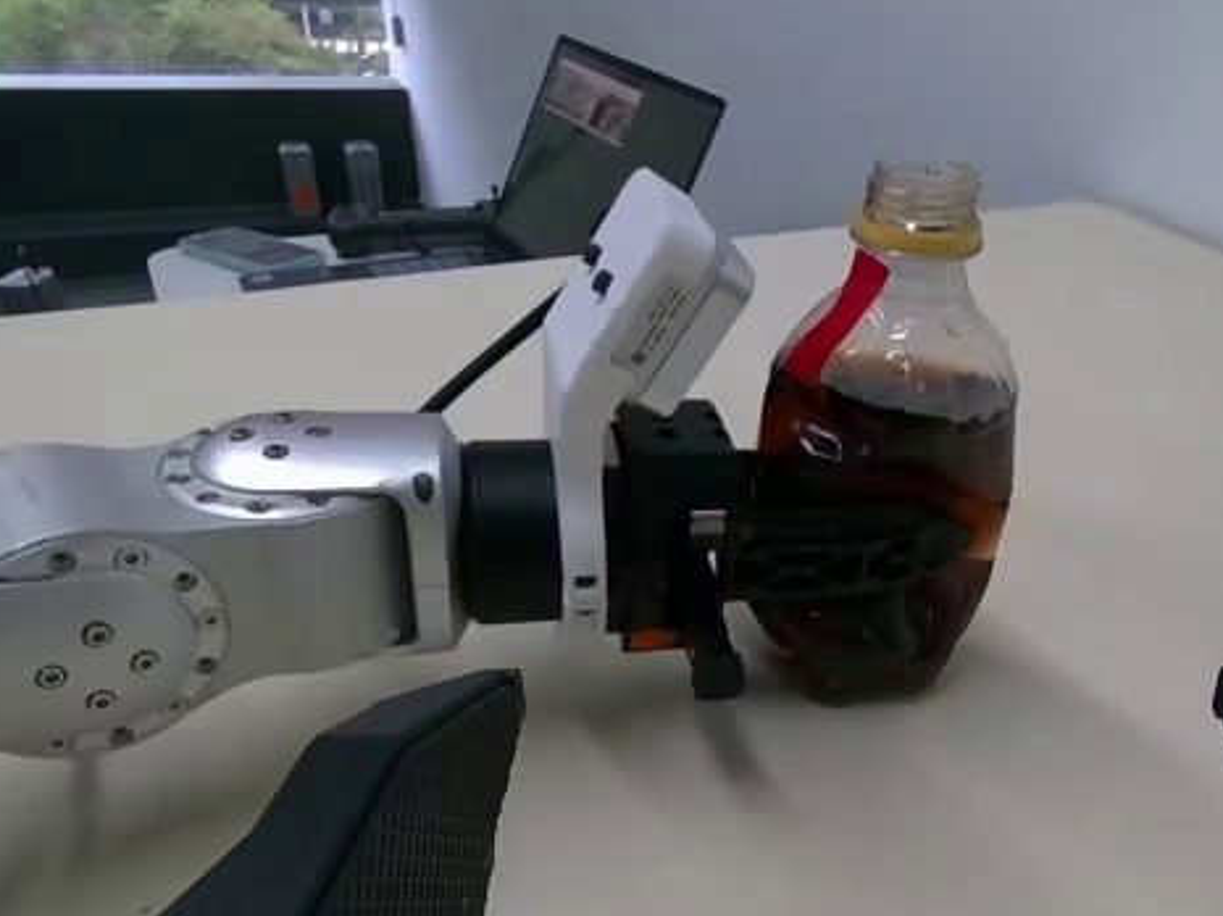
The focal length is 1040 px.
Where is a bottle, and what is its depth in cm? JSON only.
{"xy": [892, 390], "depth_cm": 25.8}
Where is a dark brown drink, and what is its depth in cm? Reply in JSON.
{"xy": [887, 643], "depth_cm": 29.2}
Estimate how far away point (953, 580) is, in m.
0.290
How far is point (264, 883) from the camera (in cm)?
6.4
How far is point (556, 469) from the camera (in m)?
0.233
